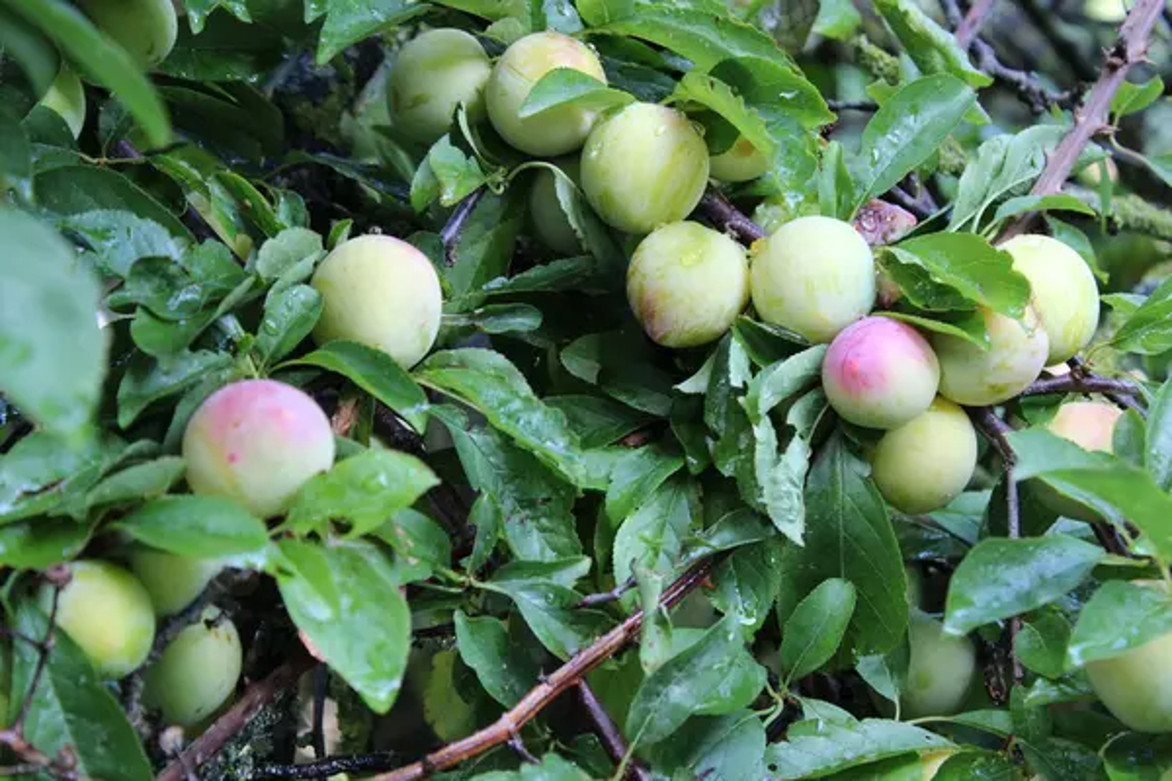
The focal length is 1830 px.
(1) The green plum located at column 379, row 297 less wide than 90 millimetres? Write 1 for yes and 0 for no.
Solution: 1
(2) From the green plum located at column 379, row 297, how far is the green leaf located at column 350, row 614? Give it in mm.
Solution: 107 millimetres.
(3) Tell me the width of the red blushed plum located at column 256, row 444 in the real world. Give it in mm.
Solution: 39 millimetres.
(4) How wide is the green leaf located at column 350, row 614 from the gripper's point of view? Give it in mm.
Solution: 27 millimetres.
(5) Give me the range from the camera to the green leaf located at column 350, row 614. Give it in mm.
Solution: 471 millimetres.
